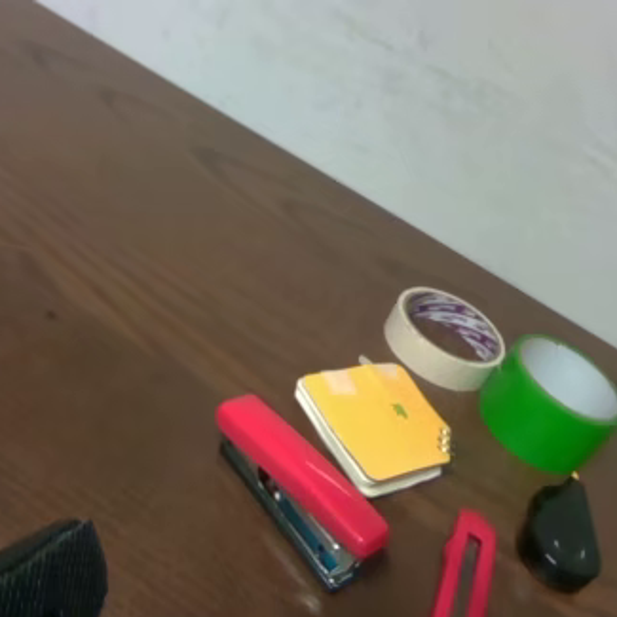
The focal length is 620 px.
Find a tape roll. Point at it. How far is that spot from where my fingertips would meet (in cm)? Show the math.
Where the fingertips would meet: at (389, 565), depth ≈ 9.5 cm
Tape roll: at (551, 399), depth ≈ 38.4 cm
Forward = object depth - fingertip depth = 38.4 - 9.5 = 28.9 cm
Right of the fingertips ≈ 10.0 cm
Down from the fingertips ≈ 0.3 cm
Total distance = sqrt(forward^2 + right^2 + down^2) = sqrt(28.9^2 + 10.0^2 + 0.3^2) = 30.6 cm
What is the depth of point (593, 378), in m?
0.441
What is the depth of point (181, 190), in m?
0.486
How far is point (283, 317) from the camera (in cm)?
41.6
